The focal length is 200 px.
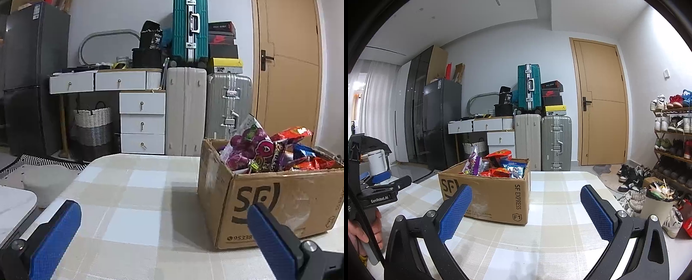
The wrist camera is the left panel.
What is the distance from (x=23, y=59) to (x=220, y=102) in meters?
1.830

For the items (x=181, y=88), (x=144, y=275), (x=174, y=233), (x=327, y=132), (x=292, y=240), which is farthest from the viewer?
(x=327, y=132)

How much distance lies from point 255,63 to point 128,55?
52.27 inches

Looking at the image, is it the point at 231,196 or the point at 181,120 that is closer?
the point at 231,196

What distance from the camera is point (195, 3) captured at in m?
1.327

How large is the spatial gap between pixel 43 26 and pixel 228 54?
1.656 metres

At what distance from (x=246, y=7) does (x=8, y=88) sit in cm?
264.3

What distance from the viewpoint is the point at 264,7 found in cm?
172.2

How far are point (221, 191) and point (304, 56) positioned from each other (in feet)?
8.154

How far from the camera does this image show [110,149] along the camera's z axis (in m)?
1.706

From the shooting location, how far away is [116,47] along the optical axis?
1789 millimetres

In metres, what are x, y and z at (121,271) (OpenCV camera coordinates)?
(-0.058, 0.154, 0.193)

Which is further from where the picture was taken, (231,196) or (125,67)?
(125,67)

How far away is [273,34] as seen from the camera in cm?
180.9

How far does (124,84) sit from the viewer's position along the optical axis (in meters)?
1.472

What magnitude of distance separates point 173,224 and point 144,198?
0.287 feet

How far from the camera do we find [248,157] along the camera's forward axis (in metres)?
0.272

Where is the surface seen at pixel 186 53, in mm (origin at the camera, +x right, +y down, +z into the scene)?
(119, -667, 1437)

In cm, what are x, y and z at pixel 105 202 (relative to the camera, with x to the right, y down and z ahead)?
(-11.8, 11.1, 33.2)

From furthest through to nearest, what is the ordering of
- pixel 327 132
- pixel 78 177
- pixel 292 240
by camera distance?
1. pixel 327 132
2. pixel 78 177
3. pixel 292 240

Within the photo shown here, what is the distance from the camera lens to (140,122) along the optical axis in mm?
1556

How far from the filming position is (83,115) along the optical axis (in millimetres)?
1544
